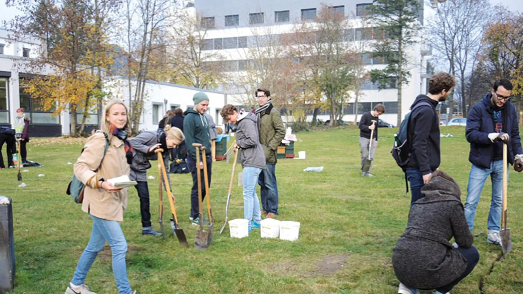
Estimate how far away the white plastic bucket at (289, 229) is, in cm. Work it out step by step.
Opposite edges: (279, 231), (299, 230)
True span ≈ 26.6 cm
Apparent span = √((299 - 279)² + (231 - 230)²) = 20 px
Focal length ≈ 500 px
Distance = focal length × true span / apparent span = 500 × 26.6 / 20 = 665.0 cm
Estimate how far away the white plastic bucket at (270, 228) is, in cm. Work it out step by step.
Opposite edges: (270, 218), (270, 238)
True span ≈ 26.7 cm
Apparent span = 238 - 218 = 20 px
Distance = focal length × true span / apparent span = 500 × 26.7 / 20 = 667.5 cm
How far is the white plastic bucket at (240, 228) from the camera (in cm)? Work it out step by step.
Opposite edges: (229, 228), (249, 228)
True span ≈ 26.3 cm
Apparent span = 249 - 229 = 20 px
Distance = focal length × true span / apparent span = 500 × 26.3 / 20 = 657.5 cm
